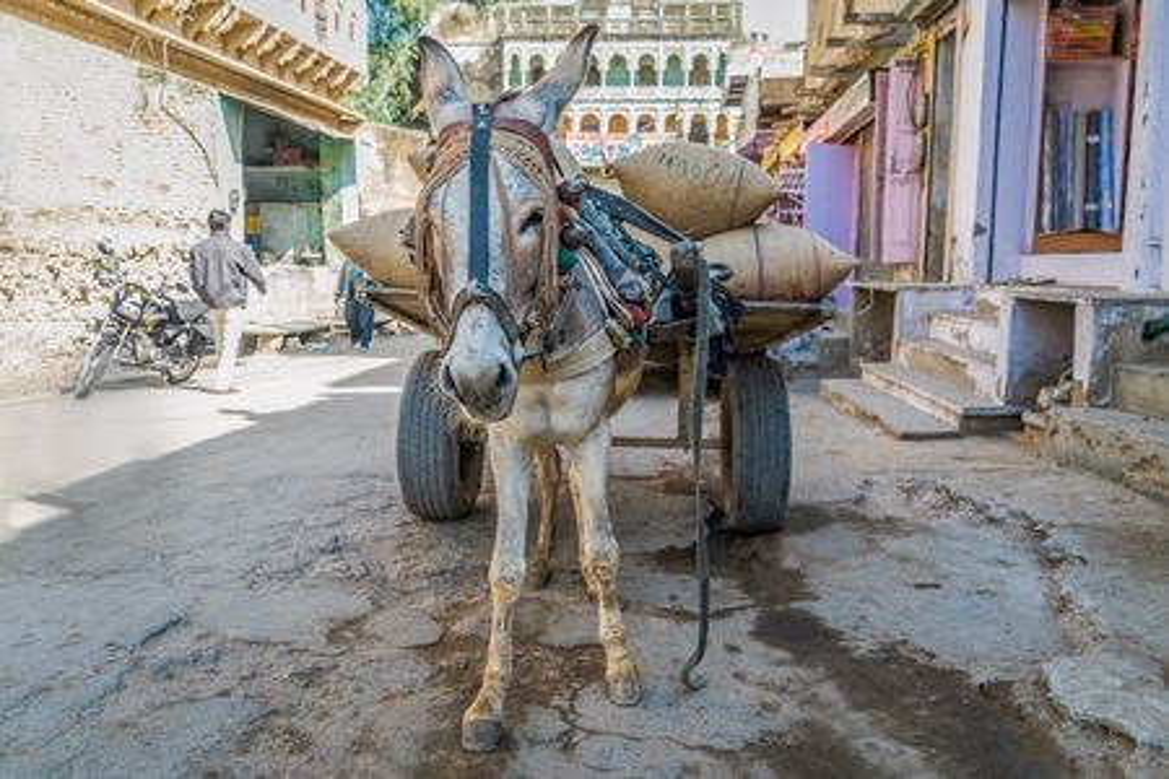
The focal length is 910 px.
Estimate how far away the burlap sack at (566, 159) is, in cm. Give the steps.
Endpoints: (556, 138), (574, 176)
Real span ≈ 12.9 cm
Apparent span = sqrt((574 - 556)^2 + (176 - 138)^2) = 42 px
Depth = focal length * real span / apparent span = 910 * 12.9 / 42 = 279.5 cm
